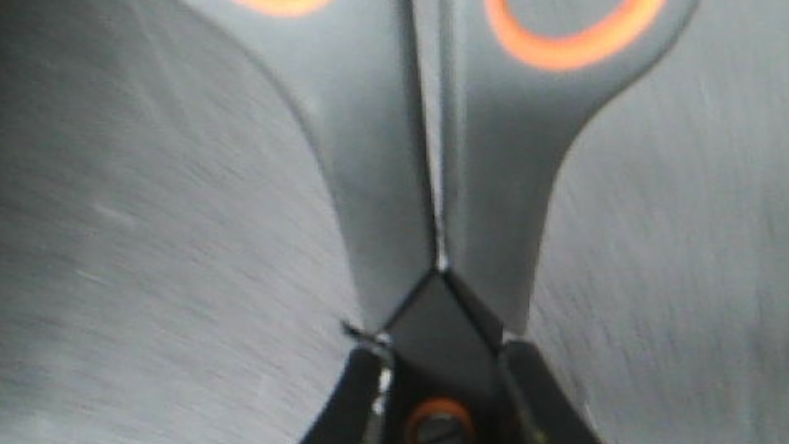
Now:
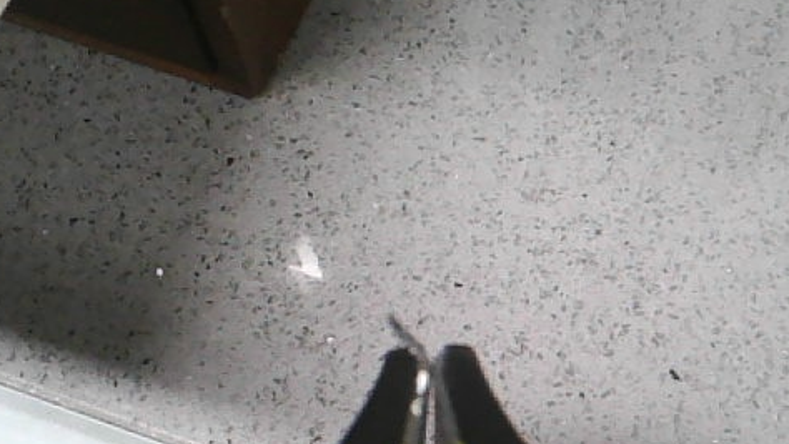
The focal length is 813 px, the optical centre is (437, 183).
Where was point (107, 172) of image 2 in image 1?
out of view
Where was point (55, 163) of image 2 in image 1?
out of view
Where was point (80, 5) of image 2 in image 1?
out of view
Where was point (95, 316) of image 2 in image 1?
out of view
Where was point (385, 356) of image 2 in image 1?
on the gripper
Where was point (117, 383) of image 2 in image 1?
out of view
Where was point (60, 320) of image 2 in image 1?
out of view
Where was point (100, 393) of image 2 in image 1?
out of view
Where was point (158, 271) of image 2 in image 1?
out of view
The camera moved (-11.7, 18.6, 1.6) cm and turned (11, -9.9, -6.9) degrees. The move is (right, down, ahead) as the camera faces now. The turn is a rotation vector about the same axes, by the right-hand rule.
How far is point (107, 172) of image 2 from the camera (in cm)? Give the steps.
Same point in image 1: out of view, so can't triangulate
Depth ≈ 28.5 cm
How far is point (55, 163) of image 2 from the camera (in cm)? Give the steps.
Same point in image 1: out of view, so can't triangulate
Depth ≈ 28.6 cm
